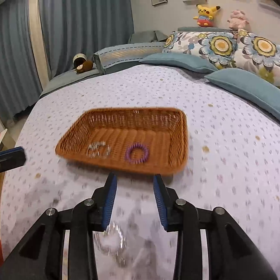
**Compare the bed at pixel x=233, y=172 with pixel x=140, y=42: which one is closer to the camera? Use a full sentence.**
Weighing the bed at pixel x=233, y=172 against pixel x=140, y=42 for camera distance, the nearer is the bed at pixel x=233, y=172.

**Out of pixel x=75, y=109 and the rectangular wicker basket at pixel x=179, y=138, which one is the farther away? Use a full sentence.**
Between pixel x=75, y=109 and the rectangular wicker basket at pixel x=179, y=138, the greater distance from the camera belongs to pixel x=75, y=109.

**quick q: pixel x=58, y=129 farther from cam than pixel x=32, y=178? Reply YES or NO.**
YES

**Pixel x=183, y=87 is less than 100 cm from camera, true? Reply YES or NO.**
YES

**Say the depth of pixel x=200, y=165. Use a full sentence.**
Pixel x=200, y=165 sits 26.3 cm from the camera.

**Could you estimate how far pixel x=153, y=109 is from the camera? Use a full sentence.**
In camera coordinates, pixel x=153, y=109 has a depth of 33.2 cm.

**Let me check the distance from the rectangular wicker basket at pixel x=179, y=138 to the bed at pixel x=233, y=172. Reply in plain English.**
Straight-line distance, the rectangular wicker basket at pixel x=179, y=138 to the bed at pixel x=233, y=172: 15.0 cm.

